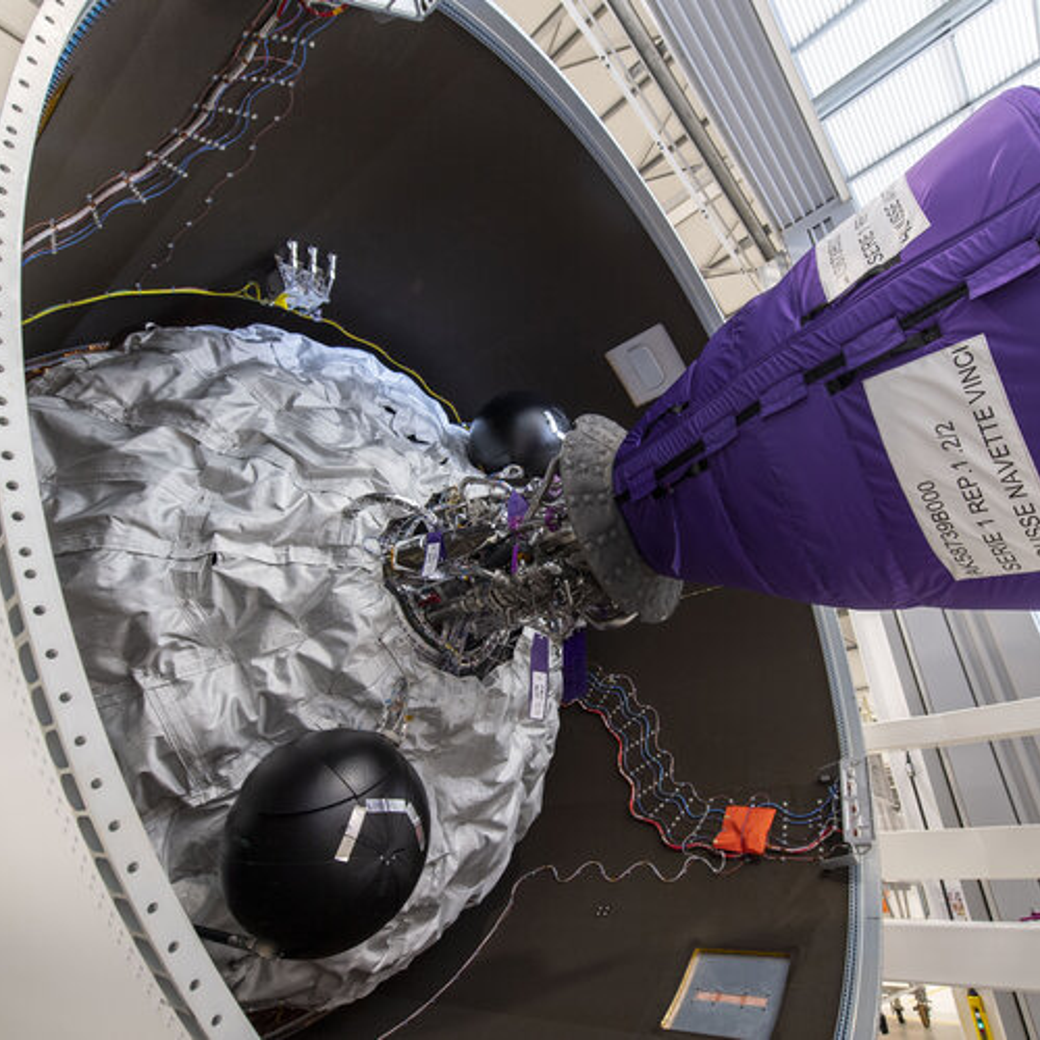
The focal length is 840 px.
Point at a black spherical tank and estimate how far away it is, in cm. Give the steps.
Position in the image: (325, 843)
Opposite edges: (269, 943), (383, 737)
Size in the image = √((383 - 269)² + (943 - 737)²) = 235 px
True size ≈ 95.6 cm
Depth = focal length × true size / size in the image = 840 × 95.6 / 235 = 341.7 cm
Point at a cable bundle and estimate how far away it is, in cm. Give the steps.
Position in the image: (685, 797)
Opposite edges: (577, 702), (816, 858)
Size in the image = √((816 - 577)² + (858 - 702)²) = 285 px
True size ≈ 163.9 cm
Depth = focal length × true size / size in the image = 840 × 163.9 / 285 = 483.1 cm
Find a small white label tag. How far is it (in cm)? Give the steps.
Position in the image: (968, 464)
Opposite edges: (914, 362), (1024, 573)
Size in the image = √((1024 - 914)² + (573 - 362)²) = 238 px
True size ≈ 75.4 cm
Depth = focal length × true size / size in the image = 840 × 75.4 / 238 = 266.1 cm
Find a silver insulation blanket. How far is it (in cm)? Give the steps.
Position in the image: (273, 608)
Opposite edges: (148, 333), (417, 951)
Size in the image = √((417 - 148)² + (951 - 333)²) = 674 px
True size ≈ 351.8 cm
Depth = focal length × true size / size in the image = 840 × 351.8 / 674 = 438.4 cm
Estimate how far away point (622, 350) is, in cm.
510.5
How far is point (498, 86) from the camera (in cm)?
433.4
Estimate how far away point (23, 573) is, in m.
2.31
